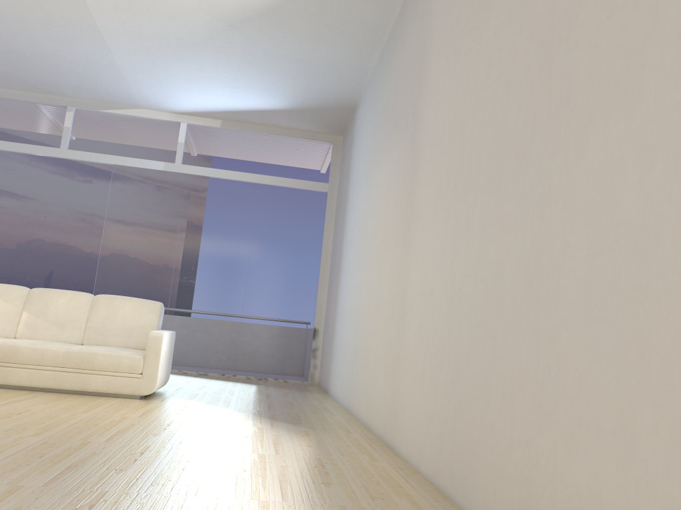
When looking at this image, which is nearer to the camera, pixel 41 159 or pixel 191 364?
pixel 191 364

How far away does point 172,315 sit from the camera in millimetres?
8015

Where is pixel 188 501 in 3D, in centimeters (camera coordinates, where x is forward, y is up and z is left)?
(217, -91, 56)

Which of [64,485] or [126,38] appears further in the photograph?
[126,38]

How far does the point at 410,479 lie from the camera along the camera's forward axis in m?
2.89

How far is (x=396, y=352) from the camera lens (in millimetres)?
3848

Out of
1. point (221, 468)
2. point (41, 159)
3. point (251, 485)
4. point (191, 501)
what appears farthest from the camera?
point (41, 159)

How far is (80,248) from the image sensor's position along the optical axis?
518 inches

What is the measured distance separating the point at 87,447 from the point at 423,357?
1773 millimetres

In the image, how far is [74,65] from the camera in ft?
23.2

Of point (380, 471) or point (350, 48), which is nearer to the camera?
point (380, 471)

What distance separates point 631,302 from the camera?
1476 millimetres

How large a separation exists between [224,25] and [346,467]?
450cm

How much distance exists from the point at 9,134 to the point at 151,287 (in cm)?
702

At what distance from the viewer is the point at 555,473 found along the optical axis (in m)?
1.74

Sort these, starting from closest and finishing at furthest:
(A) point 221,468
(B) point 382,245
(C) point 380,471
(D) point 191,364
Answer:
(A) point 221,468 < (C) point 380,471 < (B) point 382,245 < (D) point 191,364

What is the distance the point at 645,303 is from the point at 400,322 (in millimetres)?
2477

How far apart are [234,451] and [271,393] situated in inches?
130

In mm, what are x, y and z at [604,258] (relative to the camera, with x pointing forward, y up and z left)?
(1615, -10, -724)

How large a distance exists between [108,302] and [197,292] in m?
2.59

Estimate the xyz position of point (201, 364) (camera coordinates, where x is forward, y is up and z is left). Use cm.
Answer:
(799, -148, 188)

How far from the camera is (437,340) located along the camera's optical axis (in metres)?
3.01

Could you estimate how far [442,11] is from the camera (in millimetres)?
3686
